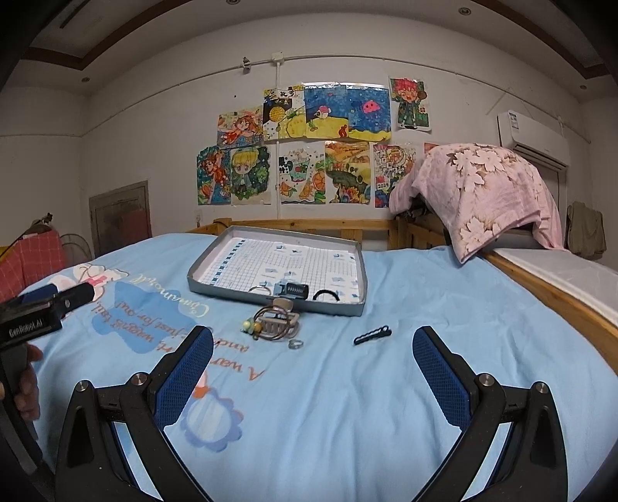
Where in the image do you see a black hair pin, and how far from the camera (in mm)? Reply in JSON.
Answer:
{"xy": [372, 334], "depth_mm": 319}

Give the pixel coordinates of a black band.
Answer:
(326, 295)

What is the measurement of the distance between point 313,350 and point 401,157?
1.273 metres

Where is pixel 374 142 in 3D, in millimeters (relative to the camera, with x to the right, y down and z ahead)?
(362, -680, 1214)

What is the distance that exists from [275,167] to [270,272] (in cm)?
98.4

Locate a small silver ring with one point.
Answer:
(295, 343)

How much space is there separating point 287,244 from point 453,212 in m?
0.472

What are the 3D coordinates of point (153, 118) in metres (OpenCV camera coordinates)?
(-1.196, -1.081, 1.265)

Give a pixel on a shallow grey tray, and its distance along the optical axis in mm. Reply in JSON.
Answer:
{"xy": [200, 287], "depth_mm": 427}

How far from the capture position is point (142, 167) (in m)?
1.375

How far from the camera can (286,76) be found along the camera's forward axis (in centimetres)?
113.9

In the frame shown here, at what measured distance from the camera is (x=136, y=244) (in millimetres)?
572

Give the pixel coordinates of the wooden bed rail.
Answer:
[540,297]

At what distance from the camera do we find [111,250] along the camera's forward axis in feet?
5.305

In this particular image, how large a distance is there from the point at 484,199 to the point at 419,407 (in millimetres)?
568

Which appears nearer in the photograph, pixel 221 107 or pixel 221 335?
pixel 221 335

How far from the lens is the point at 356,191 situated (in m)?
1.305

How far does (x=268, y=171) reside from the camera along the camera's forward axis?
4.326 feet

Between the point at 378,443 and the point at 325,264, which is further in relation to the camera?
the point at 325,264

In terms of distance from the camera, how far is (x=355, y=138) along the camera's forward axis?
121.9 centimetres

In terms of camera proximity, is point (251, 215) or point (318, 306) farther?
point (251, 215)

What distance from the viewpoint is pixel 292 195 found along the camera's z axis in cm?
134.5

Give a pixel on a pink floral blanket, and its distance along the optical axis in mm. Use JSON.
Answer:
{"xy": [486, 193], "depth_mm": 496}
